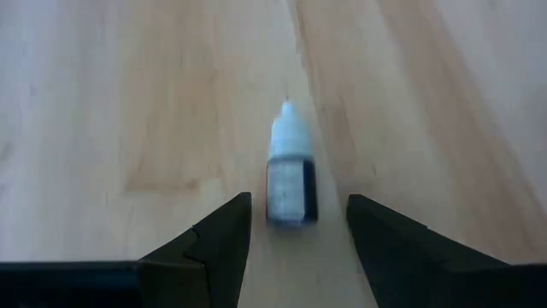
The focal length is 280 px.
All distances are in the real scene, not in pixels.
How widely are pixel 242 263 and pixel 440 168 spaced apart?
9.0 cm

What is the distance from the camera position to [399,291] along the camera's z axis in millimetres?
71

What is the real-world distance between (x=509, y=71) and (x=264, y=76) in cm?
11.5

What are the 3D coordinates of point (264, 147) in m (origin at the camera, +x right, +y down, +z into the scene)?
(-0.005, -0.004, 0.123)

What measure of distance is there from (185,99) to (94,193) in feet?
0.191

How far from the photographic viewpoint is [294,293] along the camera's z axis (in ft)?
0.346

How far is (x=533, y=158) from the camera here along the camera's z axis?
0.379 ft

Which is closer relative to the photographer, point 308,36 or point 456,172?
point 456,172

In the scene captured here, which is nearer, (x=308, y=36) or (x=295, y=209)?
(x=295, y=209)

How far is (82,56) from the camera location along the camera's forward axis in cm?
14.3

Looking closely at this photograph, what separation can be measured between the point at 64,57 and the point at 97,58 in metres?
0.018

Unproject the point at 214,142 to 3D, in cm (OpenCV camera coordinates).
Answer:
(-2.8, -0.6, 12.5)

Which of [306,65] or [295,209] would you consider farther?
[306,65]

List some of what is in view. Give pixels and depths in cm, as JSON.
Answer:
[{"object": "small dropper vial", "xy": [291, 174], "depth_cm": 10.1}]

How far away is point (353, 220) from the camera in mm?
101

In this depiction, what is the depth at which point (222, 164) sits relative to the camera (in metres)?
0.122

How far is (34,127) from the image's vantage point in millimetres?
132

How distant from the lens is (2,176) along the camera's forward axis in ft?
0.412
